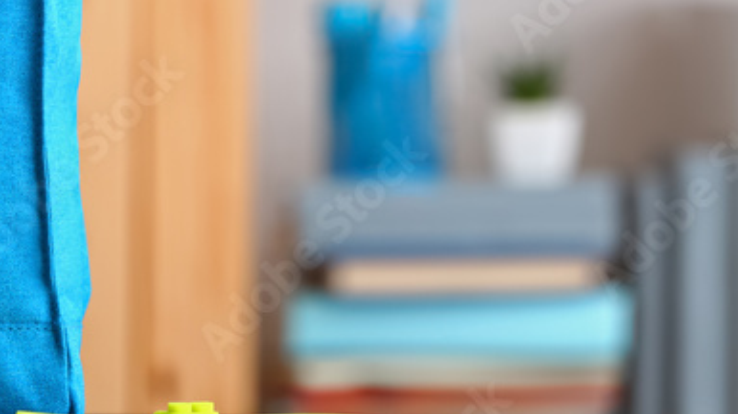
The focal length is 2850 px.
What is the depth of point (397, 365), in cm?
209.0
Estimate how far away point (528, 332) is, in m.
2.086
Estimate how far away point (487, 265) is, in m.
2.086
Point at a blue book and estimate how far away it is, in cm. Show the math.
Pixel: (468, 328)
Edge pixels: (288, 328), (633, 328)
Size in the image = 633 - 288 = 345 px
Actual size ≈ 25.3 cm
Depth = focal length · actual size / size in the image = 2850 · 25.3 / 345 = 209.0 cm
